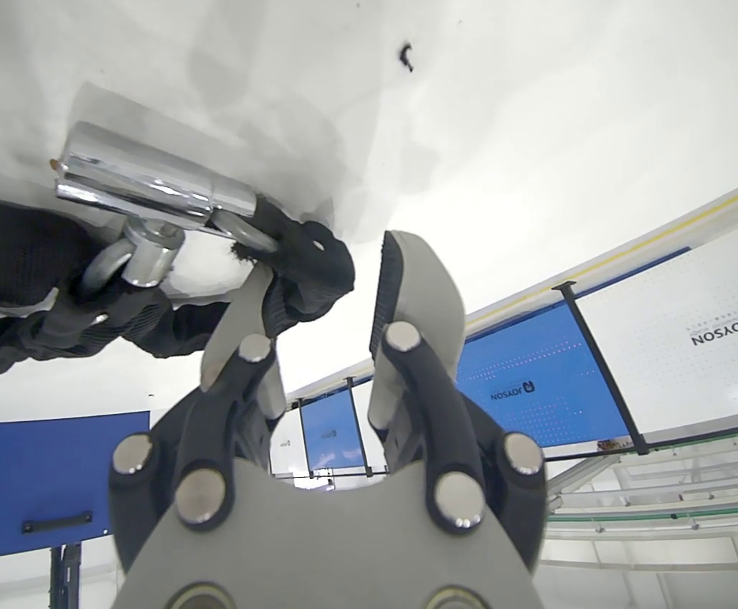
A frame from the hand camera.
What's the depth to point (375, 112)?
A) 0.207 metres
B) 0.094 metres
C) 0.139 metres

B)

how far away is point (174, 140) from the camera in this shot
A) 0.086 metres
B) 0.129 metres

A)

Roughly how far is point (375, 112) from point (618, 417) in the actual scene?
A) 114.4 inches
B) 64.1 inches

A)

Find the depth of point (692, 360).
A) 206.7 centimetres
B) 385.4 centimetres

A)

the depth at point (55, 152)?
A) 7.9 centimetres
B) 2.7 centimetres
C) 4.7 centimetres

A)

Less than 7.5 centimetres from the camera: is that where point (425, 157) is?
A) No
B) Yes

A)

